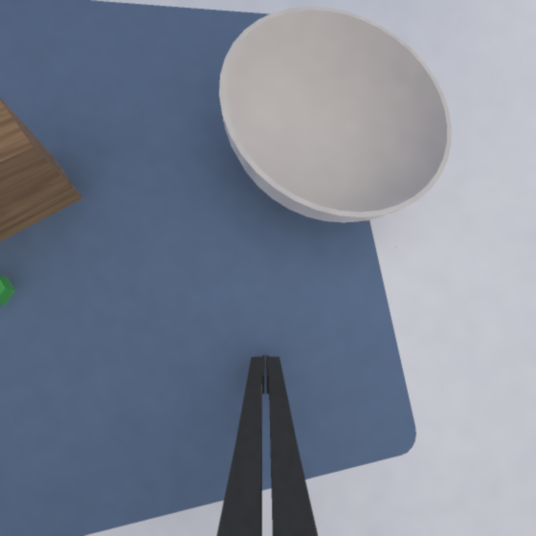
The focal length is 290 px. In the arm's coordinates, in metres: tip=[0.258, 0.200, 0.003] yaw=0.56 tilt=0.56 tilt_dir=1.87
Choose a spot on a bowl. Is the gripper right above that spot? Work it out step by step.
Bowl: pixel (333, 114)
Going straight down, the gripper lands at: (263, 362)
Error right in the image ~ 0.054 m
Error up in the image ~ 0.182 m
Image right, in the arm's axes = (cos(yaw), sin(yaw)) = (cos(0.56), sin(0.56)) = (0.847, 0.531)
Image up, in the arm's axes = (-sin(yaw), cos(yaw)) = (-0.531, 0.847)
Move = error right * image right + error up * image up = 0.054 * (0.847, 0.531) + 0.182 * (-0.531, 0.847) = (-0.051, 0.183) m
New position = tip + move = (0.258, 0.200) + (-0.051, 0.183) = (0.207, 0.383) m
Distance to move = sqrt((-0.051)**2 + 0.183**2) = 0.190 m
Lined up (within 0.02 m)? 0.190 >= 0.02, so no
